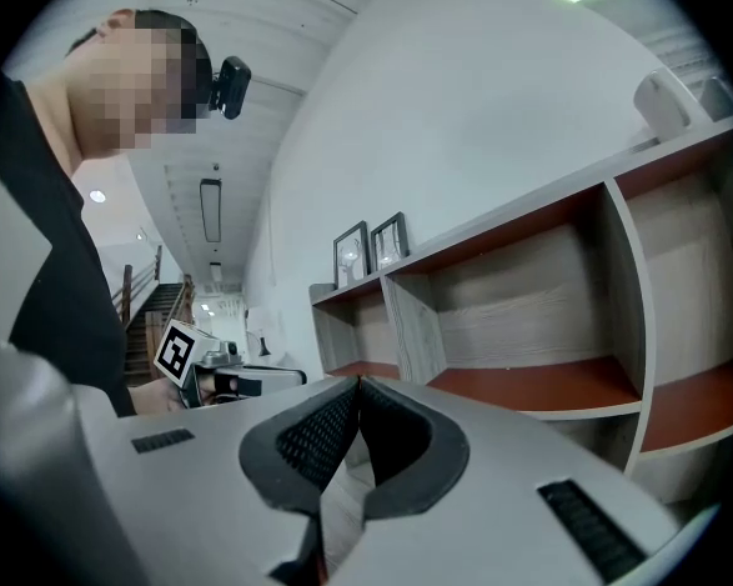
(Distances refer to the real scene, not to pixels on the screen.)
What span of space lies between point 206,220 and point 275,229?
3.708ft

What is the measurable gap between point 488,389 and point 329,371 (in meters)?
0.421

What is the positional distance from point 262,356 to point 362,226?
127.8 centimetres

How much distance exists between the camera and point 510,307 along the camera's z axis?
27.0cm

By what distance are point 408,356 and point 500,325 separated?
0.167 m

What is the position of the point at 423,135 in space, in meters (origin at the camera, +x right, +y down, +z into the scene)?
(0.136, -0.366, 0.352)

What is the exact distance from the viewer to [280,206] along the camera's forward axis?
124.7cm

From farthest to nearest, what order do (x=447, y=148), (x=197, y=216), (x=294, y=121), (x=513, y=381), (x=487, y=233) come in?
1. (x=197, y=216)
2. (x=294, y=121)
3. (x=447, y=148)
4. (x=513, y=381)
5. (x=487, y=233)

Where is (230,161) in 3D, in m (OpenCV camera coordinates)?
(-1.334, -1.282, 1.370)

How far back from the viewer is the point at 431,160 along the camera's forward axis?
35.0 centimetres

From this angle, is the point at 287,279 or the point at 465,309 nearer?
the point at 465,309

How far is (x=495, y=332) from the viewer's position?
0.291 metres

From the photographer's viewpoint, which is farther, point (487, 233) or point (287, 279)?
point (287, 279)

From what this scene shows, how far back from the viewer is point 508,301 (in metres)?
0.272

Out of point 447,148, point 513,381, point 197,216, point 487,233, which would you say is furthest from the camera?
point 197,216

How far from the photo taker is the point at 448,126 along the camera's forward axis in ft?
0.994

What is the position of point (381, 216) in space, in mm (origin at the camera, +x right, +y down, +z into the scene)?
(41, -204, 482)

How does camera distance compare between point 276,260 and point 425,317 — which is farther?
point 276,260

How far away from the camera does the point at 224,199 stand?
1.807 metres

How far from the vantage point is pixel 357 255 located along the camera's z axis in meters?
0.537

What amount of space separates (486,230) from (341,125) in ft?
2.539

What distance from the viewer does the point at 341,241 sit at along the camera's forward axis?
1.981 feet

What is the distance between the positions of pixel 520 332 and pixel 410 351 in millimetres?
187
